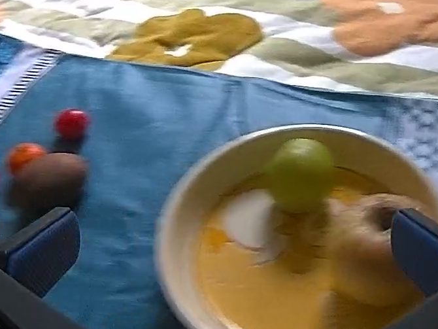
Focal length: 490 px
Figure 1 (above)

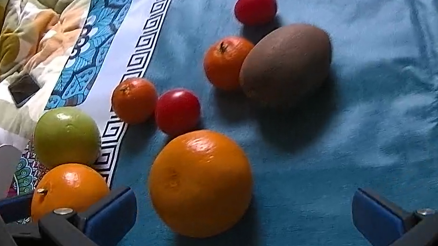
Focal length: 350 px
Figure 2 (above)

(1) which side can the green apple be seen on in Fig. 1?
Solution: right
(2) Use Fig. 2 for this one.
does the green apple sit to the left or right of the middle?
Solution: left
